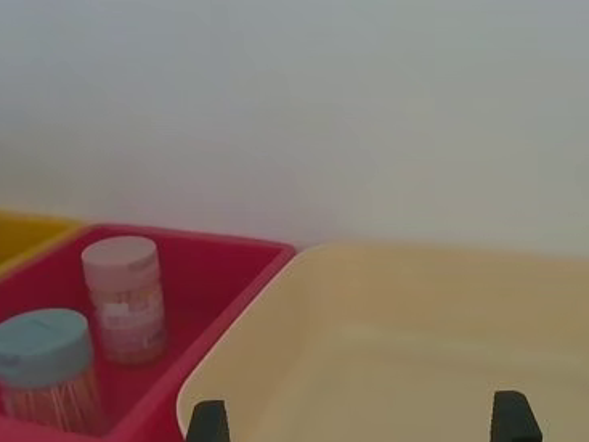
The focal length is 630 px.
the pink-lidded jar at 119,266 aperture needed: 5cm
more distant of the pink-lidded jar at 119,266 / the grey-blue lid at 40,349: the pink-lidded jar
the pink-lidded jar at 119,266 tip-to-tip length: 9cm
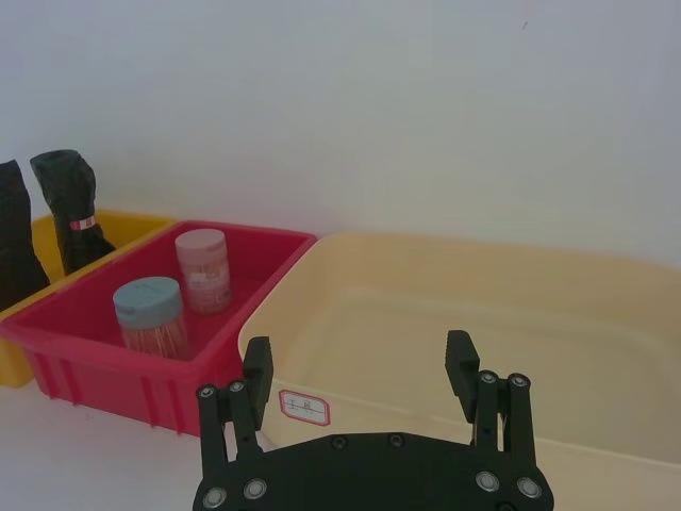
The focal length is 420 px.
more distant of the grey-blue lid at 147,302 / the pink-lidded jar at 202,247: the pink-lidded jar
